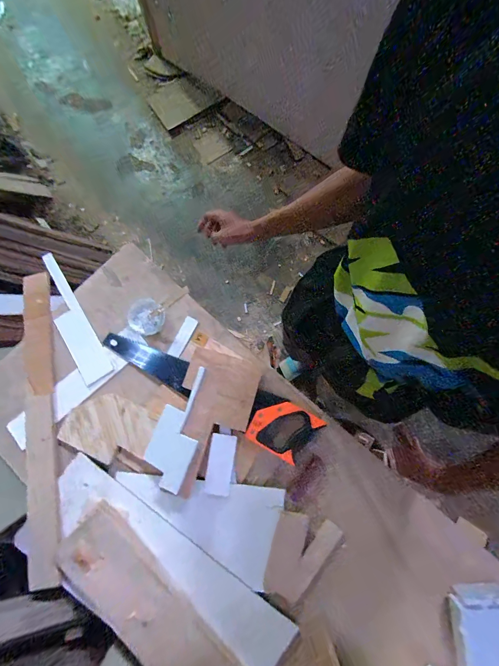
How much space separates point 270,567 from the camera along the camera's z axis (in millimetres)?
581

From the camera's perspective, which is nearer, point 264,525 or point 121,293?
point 264,525

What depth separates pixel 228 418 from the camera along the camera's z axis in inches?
24.07

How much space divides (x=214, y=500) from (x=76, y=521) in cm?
27.5

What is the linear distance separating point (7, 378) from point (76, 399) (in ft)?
0.489

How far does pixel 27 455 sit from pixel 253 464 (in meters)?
0.481

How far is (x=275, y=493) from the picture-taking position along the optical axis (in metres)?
0.603

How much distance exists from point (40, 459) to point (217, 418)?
15.32 inches

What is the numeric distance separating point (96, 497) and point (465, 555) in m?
0.807

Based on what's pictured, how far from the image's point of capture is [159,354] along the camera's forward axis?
2.158ft

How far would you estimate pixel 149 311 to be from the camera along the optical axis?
656 millimetres

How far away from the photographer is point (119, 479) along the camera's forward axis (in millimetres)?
605

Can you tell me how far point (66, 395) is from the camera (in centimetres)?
64.1

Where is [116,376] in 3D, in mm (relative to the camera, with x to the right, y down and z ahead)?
(-306, 100, 650)

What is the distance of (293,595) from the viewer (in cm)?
57.5

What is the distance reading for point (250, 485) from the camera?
0.606 meters

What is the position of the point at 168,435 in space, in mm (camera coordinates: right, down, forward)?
(-171, 215, 596)

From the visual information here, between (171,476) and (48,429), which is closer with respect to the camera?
(171,476)

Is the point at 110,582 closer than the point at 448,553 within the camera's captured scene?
Yes

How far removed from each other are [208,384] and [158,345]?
0.151m

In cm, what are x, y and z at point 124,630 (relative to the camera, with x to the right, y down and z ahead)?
(-23.4, 55.6, 53.0)
